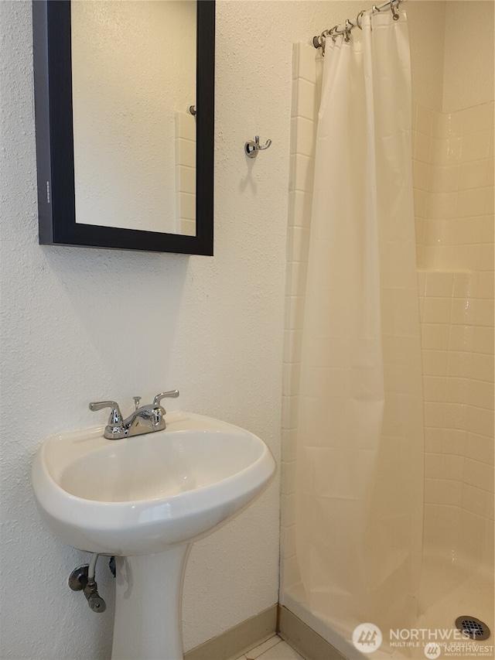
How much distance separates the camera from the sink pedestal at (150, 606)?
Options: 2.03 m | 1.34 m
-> 1.34 m
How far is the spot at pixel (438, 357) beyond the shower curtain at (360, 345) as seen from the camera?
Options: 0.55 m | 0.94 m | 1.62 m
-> 0.55 m
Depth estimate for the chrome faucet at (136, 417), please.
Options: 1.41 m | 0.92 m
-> 1.41 m
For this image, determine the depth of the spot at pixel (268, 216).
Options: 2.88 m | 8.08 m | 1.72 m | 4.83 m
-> 1.72 m
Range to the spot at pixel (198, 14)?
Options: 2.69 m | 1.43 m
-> 1.43 m
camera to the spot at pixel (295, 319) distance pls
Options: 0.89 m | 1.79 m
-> 1.79 m
